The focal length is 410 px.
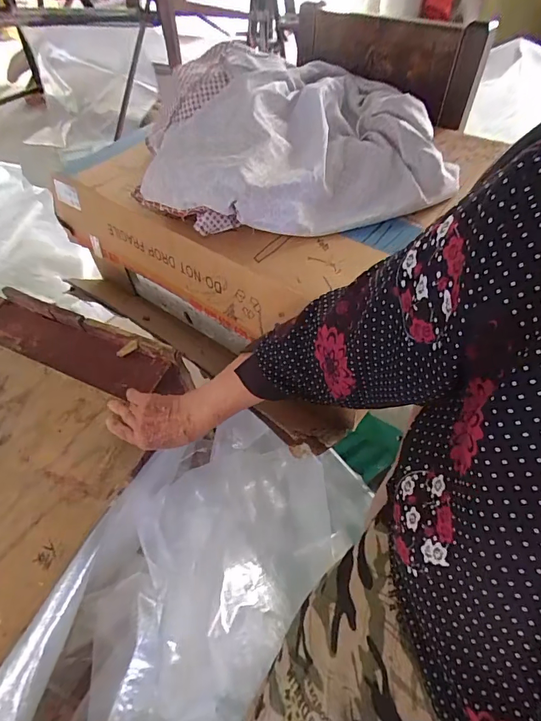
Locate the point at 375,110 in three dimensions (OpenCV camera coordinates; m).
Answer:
(0.158, -0.376, 0.622)

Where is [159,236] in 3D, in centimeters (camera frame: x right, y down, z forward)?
(-17.3, -19.4, 64.7)

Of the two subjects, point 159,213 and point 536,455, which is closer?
point 536,455

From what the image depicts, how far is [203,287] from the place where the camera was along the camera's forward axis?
2.122 ft

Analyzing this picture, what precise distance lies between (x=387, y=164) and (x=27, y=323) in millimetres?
674

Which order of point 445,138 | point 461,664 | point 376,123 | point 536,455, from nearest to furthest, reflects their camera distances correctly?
point 536,455 < point 461,664 < point 376,123 < point 445,138

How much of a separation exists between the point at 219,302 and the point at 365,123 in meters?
0.346

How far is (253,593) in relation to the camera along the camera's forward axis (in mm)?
576

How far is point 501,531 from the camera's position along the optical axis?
21.8cm

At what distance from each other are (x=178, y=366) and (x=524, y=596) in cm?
55.7

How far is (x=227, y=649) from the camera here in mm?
497

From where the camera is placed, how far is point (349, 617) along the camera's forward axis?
0.395m

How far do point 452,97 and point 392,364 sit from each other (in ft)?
2.112

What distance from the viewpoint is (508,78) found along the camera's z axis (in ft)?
4.192

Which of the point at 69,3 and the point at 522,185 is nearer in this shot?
the point at 522,185

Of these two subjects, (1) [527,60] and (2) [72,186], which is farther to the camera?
(1) [527,60]

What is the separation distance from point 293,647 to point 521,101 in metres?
1.641

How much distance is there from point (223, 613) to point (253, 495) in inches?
8.96

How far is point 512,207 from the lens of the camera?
20.8cm

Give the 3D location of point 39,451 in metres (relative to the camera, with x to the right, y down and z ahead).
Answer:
(-0.325, 0.129, 0.583)

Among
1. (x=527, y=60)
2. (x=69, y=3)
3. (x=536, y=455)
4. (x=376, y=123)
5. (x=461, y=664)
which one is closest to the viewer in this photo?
(x=536, y=455)

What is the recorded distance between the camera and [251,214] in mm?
555

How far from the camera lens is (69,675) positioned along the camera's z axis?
80.8 centimetres
